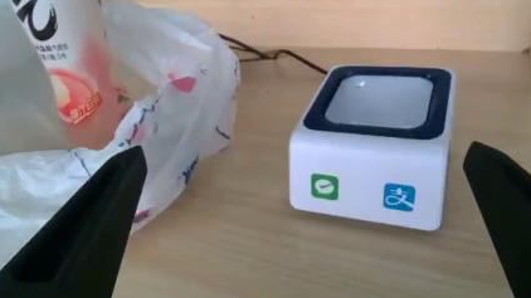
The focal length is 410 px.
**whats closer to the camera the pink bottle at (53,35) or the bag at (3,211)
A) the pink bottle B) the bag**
B

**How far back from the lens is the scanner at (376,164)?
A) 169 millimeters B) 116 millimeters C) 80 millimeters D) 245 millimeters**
D

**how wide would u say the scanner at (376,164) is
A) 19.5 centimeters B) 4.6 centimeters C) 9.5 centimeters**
C

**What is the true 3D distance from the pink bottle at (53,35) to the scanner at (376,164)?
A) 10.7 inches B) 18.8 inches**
A

